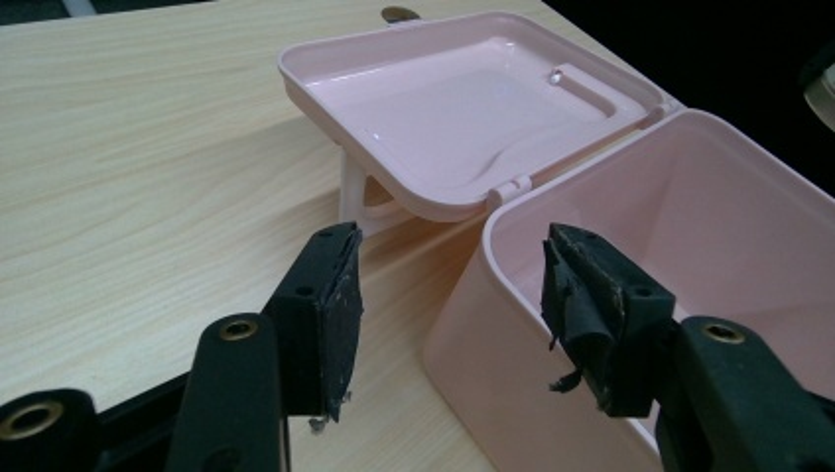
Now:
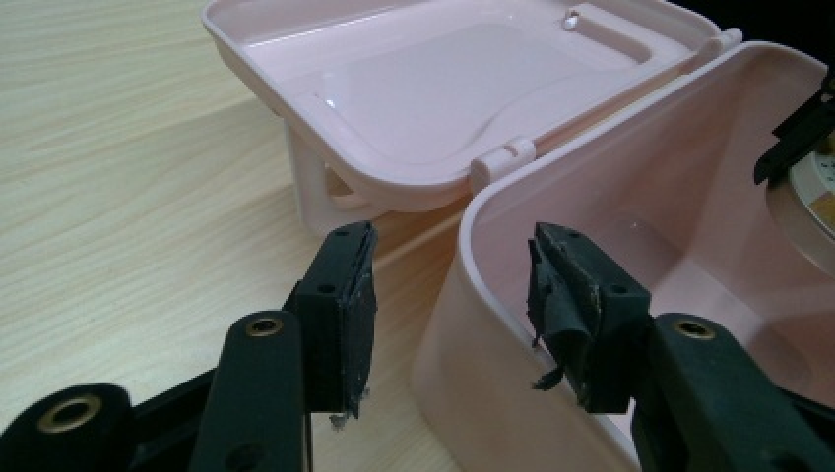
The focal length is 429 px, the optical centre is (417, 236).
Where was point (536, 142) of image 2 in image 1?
[532, 177]
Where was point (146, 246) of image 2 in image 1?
[203, 247]
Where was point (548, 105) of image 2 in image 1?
[539, 148]
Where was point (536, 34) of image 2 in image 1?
[528, 87]
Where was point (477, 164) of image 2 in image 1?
[493, 192]
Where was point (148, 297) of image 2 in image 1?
[208, 289]
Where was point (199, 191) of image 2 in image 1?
[244, 202]
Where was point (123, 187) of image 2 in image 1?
[179, 196]
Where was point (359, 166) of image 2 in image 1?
[410, 190]
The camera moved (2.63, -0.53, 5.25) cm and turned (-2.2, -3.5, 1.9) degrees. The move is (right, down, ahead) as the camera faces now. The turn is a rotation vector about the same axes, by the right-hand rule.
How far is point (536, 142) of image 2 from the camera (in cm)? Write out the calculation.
Same point in image 1: (532, 177)
Lens distortion: small
Without the rotation = (532, 177) rotated by (2.2, 3.5, -1.9) degrees = (559, 155)
Shift in x = 559 - 536 = 23 px
Pixels from centre = 559 - 417 = 142 px
Depth = (focal length * move right - pixels from centre * move ahead) / shift = (429 * 2.63 - 142 * 5.25) / 23 = (1128.27 - 745.5) / 23 = 382.77 / 23 = 16.6 cm
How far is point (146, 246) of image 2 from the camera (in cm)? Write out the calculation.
Same point in image 1: (203, 247)
Lens distortion: small
Without the rotation = (203, 247) rotated by (2.2, 3.5, -1.9) degrees = (235, 237)
Shift in x = 235 - 146 = 89 px
Pixels from centre = 235 - 417 = -182 px
Depth = (focal length * move right - pixels from centre * move ahead) / shift = (429 * 2.63 - (-182) * 5.25) / 89 = (1128.27 - (-955.5)) / 89 = 2083.77 / 89 = 23.4 cm
